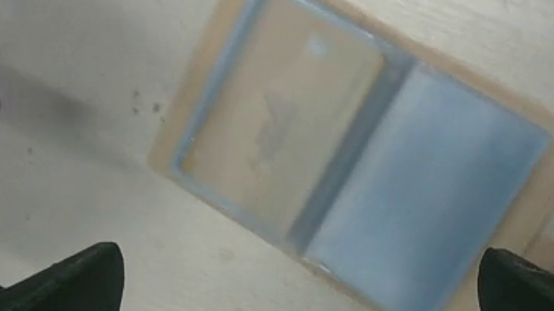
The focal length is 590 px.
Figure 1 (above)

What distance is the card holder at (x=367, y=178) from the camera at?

242 mm.

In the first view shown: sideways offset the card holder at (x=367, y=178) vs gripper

26 mm right, approximately.

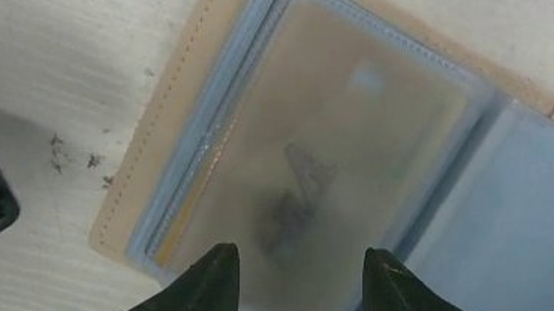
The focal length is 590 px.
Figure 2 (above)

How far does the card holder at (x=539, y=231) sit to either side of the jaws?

From here, 69 mm right.

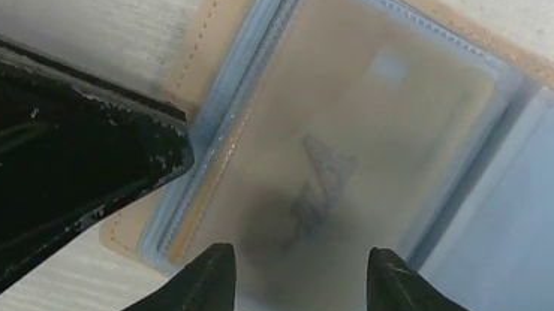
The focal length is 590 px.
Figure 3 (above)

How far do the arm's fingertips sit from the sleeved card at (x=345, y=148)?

33 mm in a straight line.

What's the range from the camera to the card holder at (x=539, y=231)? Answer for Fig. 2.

Roughly 170 mm from the viewpoint.

